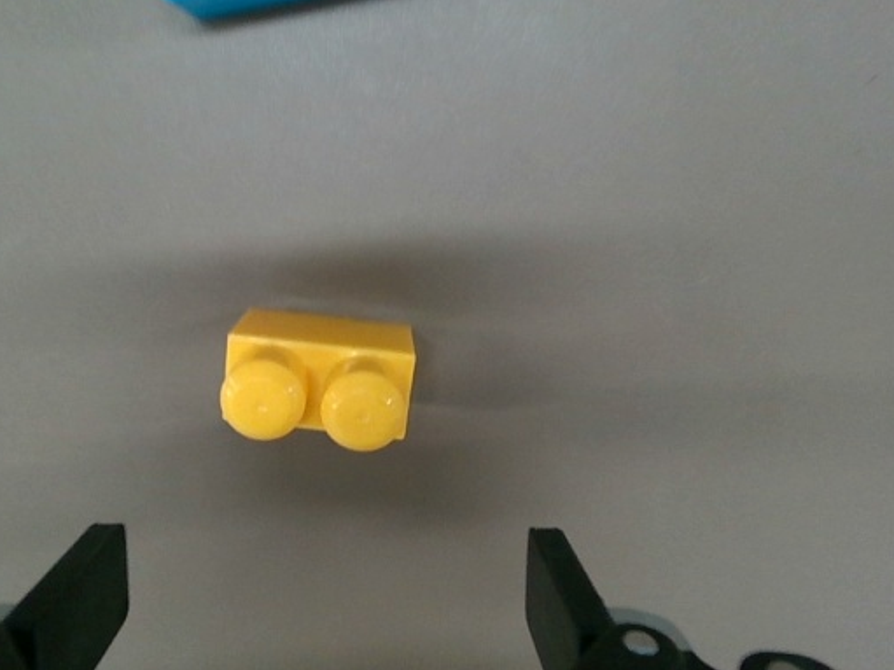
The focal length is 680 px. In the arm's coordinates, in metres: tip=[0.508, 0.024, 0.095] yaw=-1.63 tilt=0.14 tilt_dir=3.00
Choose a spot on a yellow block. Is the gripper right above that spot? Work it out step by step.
Yellow block: at (321, 378)
Where the gripper would land: (341, 448)
Offset right in the image ≈ -0.008 m
Offset up in the image ≈ 0.017 m
Image right, in the arm's axes = (cos(yaw), sin(yaw)) = (cos(-1.63), sin(-1.63)) = (-0.059, -0.998)
Image up, in the arm's axes = (-sin(yaw), cos(yaw)) = (0.998, -0.059)
Move = offset right · image right + offset up · image up = -0.008 · (-0.059, -0.998) + 0.017 · (0.998, -0.059) = (0.017, 0.007) m
Target = tip + move = (0.508, 0.024) + (0.017, 0.007) = (0.525, 0.031) m
Length of the move = √(0.017² + 0.007²) = 0.018 m
Lined up (within 0.02 m)? 0.018 < 0.02, so yes
